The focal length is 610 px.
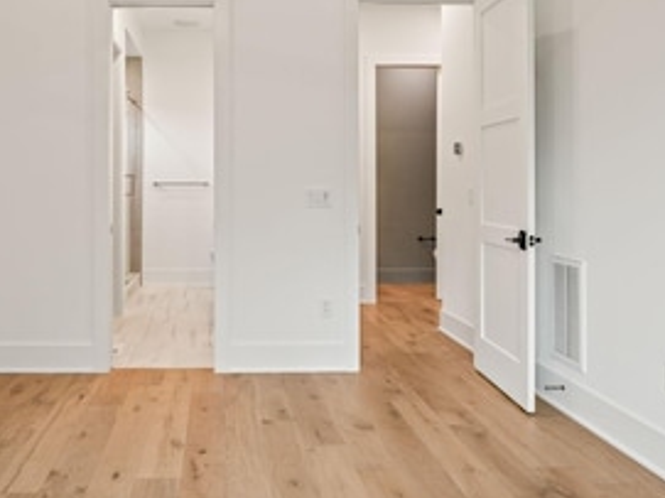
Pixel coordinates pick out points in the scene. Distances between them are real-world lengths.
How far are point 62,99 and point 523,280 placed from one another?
2.55 m

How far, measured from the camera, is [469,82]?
4289mm

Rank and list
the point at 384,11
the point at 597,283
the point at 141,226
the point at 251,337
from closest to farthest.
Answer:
the point at 597,283 → the point at 251,337 → the point at 384,11 → the point at 141,226

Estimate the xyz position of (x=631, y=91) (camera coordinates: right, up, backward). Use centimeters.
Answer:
(115, 65, -262)

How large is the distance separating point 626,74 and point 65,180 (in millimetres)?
2714

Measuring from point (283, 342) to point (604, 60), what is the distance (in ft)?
6.84

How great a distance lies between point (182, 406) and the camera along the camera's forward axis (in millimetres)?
2911

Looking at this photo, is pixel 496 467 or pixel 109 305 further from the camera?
pixel 109 305

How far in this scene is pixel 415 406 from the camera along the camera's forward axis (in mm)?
3107

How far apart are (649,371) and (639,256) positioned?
438 mm

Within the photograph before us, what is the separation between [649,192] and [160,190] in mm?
4802

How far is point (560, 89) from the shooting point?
10.1 ft

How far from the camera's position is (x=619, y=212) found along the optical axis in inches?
108

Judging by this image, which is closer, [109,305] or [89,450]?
[89,450]

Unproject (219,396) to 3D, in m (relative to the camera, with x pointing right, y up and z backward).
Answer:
(-0.60, -0.72, -3.07)

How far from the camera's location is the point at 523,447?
272 cm

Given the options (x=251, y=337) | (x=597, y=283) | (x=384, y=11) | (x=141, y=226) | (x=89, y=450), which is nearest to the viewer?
(x=89, y=450)

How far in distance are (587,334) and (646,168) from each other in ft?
2.69

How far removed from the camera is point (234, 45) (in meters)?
3.25

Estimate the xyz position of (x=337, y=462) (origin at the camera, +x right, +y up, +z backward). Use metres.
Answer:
(-0.02, -0.79, -2.45)

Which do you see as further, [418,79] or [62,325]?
[418,79]

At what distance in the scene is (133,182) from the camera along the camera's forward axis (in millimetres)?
5930

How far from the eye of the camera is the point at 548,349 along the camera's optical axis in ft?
10.9
